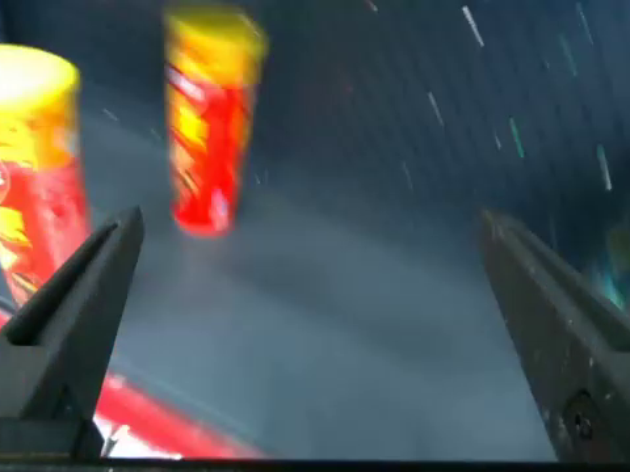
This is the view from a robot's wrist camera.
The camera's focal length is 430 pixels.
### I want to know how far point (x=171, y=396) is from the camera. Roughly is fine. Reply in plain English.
Looking through the camera, point (x=171, y=396) is about 32 cm away.

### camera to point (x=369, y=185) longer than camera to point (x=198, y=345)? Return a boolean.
true

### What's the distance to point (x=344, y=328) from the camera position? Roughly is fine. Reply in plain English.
The picture puts point (x=344, y=328) at a depth of 41 cm.

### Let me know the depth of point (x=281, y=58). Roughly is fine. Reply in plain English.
Point (x=281, y=58) is at a depth of 46 cm.

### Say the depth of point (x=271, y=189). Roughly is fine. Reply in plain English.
The distance from the camera to point (x=271, y=189) is 54 cm.

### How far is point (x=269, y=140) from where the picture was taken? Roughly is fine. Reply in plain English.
Point (x=269, y=140) has a depth from the camera of 52 cm.

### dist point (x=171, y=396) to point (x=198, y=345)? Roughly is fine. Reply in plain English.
From point (x=171, y=396) to point (x=198, y=345) it is 5 cm.

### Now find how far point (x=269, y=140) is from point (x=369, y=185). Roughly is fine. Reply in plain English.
Straight-line distance, point (x=369, y=185) to point (x=269, y=140): 13 cm.

